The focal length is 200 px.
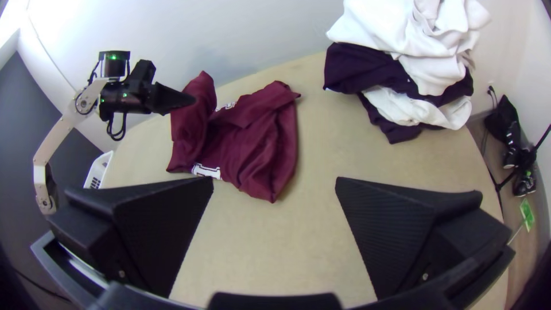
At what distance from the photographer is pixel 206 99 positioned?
0.369 metres

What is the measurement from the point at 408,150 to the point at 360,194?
0.837 ft

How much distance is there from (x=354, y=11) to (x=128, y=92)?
39.8 cm

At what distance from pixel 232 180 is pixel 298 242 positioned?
0.160 metres

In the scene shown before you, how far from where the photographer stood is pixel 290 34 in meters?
0.599

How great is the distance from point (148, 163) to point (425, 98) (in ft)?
2.276

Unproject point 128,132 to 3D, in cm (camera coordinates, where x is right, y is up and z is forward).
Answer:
(-73.4, -0.6, 78.0)

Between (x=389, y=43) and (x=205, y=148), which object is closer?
(x=389, y=43)

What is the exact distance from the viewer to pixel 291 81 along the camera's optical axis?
0.486 m

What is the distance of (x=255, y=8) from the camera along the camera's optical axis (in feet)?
1.748

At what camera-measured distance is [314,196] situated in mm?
288

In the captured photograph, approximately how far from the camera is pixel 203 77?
371 millimetres

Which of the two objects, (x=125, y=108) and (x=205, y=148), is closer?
(x=125, y=108)

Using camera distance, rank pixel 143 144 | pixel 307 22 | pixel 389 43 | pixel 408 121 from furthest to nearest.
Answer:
pixel 143 144
pixel 307 22
pixel 408 121
pixel 389 43

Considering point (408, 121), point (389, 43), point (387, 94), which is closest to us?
point (389, 43)

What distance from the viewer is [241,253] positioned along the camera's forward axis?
268 mm

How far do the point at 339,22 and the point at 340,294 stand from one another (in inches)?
17.05

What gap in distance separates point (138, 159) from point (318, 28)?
772mm

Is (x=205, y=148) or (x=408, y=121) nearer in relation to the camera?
(x=408, y=121)

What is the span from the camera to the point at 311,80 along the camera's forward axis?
18.10 inches

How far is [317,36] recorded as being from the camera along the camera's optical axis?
60.0 centimetres

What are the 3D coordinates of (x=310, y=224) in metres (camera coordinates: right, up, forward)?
(0.050, -0.135, 0.263)

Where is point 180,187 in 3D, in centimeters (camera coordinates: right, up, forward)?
(-3.9, -2.3, 7.2)
